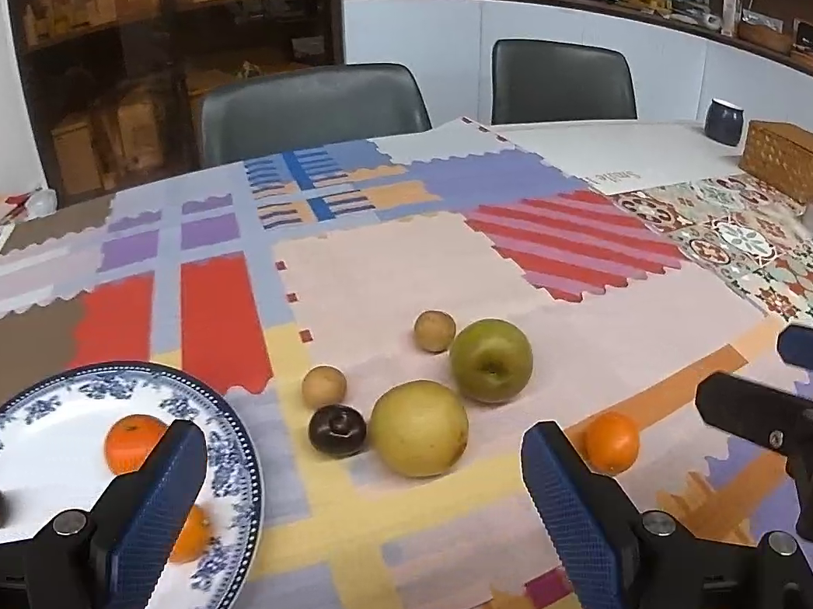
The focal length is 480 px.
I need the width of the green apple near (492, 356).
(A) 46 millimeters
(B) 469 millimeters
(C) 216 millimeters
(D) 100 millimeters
A
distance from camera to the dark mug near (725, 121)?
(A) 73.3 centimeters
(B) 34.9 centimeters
A
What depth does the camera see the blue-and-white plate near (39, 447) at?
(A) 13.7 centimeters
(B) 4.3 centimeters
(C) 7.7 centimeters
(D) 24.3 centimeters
D
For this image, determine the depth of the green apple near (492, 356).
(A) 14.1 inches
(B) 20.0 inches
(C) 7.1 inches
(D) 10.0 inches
D
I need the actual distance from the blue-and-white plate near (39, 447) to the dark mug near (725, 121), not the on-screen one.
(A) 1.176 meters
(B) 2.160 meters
A
